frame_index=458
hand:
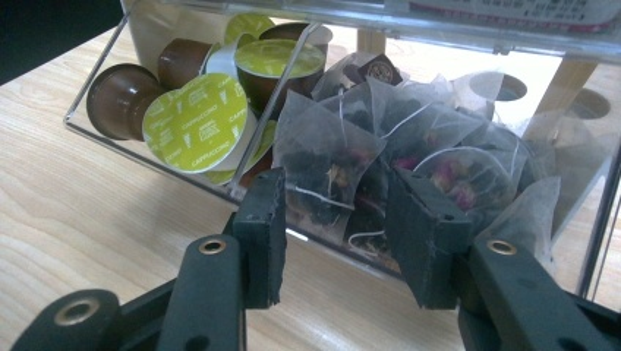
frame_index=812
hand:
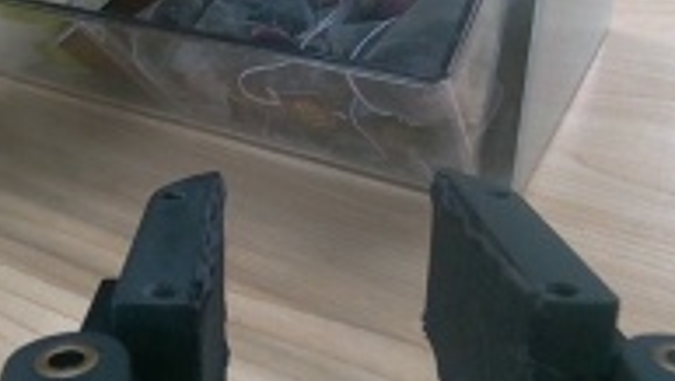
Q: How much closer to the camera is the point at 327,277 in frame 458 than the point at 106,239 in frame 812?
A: 74 millimeters
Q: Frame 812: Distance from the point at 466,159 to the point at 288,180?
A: 75 millimeters
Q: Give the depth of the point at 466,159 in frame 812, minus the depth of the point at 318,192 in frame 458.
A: 93 millimeters
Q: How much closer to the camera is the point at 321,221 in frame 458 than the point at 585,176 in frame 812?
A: 130 millimeters
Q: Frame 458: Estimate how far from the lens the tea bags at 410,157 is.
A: 160 millimeters
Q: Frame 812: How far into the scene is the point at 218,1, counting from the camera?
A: 265 millimeters
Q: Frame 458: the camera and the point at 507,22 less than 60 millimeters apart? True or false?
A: false
